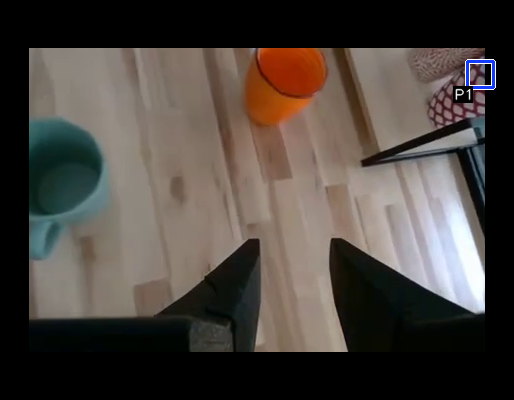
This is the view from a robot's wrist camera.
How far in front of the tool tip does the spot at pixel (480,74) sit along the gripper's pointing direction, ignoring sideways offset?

32.8 centimeters.

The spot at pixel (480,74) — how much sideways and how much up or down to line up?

Right: 25.1 centimeters, up: 6.2 centimeters.

